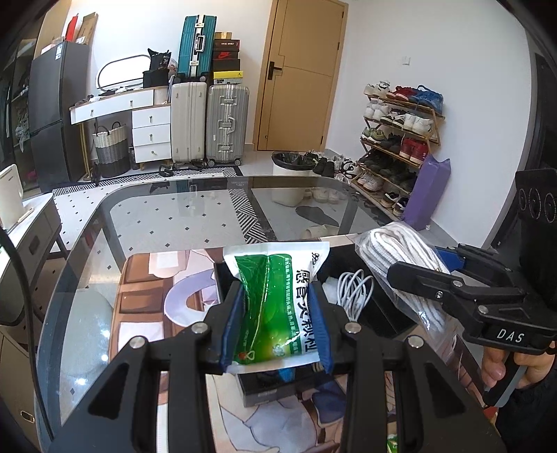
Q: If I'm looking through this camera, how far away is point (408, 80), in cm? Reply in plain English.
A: Looks like 121 centimeters.
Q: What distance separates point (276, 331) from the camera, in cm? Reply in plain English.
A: About 11 centimeters.
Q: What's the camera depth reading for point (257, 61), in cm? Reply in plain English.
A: I'd say 182 centimeters.
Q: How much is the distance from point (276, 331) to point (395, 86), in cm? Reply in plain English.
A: It's about 205 centimeters.
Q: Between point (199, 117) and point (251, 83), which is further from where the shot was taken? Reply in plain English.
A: Farther: point (251, 83)
